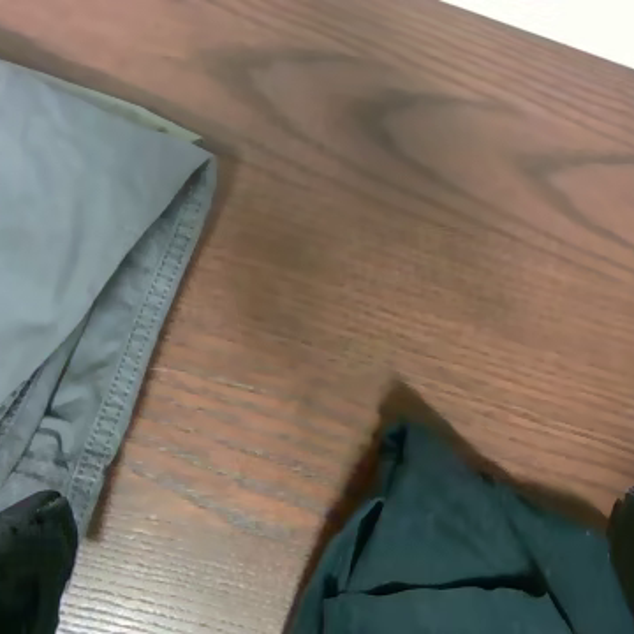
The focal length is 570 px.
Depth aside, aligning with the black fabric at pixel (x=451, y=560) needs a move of 6 centimeters to the right and 17 centimeters down.
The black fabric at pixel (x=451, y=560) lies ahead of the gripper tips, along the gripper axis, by 14 centimeters.
